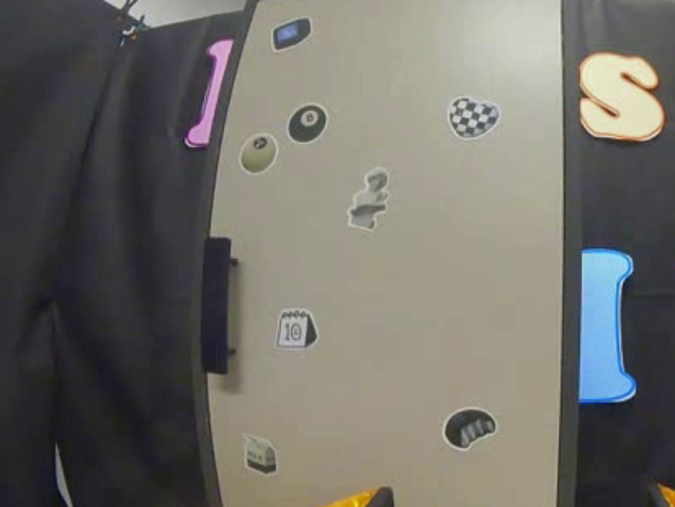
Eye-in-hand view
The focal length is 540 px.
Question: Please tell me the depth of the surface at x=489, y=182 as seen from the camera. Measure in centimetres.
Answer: 42.5

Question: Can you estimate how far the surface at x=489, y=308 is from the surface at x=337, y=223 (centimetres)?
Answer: 16.6

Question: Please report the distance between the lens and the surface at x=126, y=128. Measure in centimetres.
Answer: 125.7

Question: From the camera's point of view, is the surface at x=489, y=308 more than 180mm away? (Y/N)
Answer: Y.

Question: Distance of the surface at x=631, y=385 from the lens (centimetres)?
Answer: 78.6

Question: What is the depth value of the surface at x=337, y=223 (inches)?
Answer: 19.0

